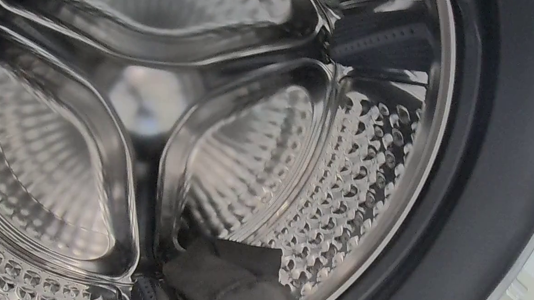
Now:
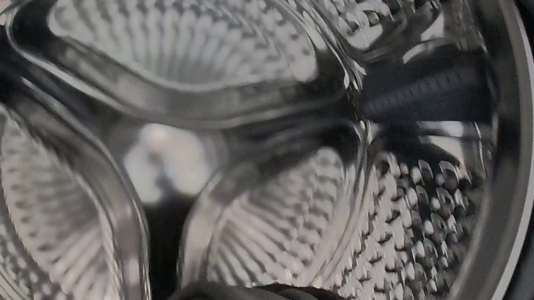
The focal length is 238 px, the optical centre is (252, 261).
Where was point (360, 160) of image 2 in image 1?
[328, 97]
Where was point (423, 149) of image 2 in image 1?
[383, 91]
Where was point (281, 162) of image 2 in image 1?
[253, 96]
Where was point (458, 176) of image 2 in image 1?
[409, 115]
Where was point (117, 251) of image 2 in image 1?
[105, 179]
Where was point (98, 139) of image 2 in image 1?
[85, 79]
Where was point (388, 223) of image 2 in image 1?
[348, 153]
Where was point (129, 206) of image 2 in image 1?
[116, 137]
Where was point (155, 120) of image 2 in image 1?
[136, 60]
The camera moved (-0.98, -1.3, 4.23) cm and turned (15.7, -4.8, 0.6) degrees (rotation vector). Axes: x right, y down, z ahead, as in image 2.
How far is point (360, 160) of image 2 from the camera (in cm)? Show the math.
Same point in image 1: (328, 97)
Lens distortion: too large to triangulate
Estimated depth ≈ 25.7 cm
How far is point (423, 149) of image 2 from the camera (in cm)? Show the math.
Same point in image 1: (383, 91)
Lens distortion: too large to triangulate
Estimated depth ≈ 19.0 cm
